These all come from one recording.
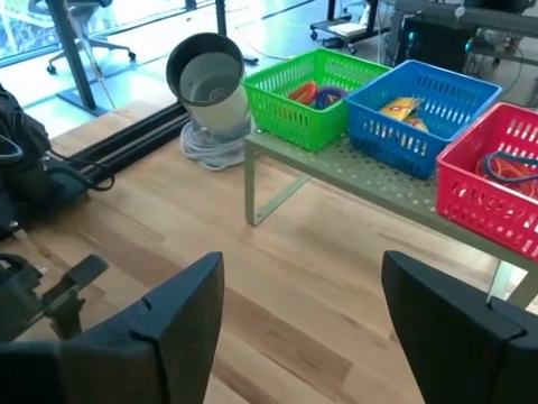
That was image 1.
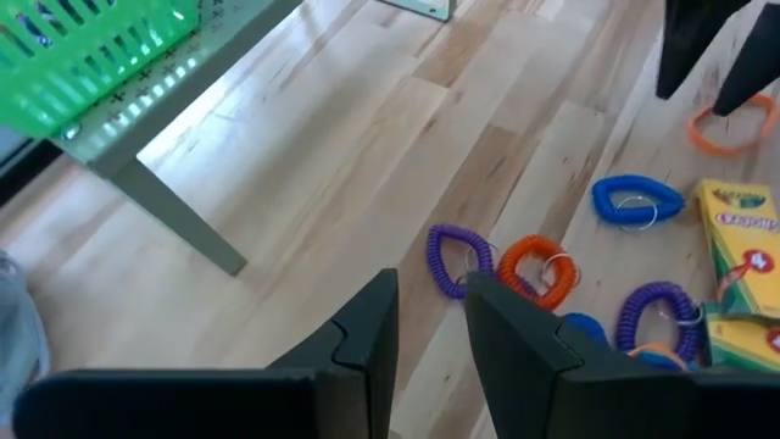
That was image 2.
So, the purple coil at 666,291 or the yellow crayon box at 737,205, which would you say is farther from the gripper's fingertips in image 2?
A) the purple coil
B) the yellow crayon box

B

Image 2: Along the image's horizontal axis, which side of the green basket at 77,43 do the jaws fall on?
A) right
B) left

A

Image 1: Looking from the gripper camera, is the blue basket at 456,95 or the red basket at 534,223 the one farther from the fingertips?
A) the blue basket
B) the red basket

A

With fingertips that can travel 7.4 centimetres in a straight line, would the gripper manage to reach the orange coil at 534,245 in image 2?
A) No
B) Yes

A

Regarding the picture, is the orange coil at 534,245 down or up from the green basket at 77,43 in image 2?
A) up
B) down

B

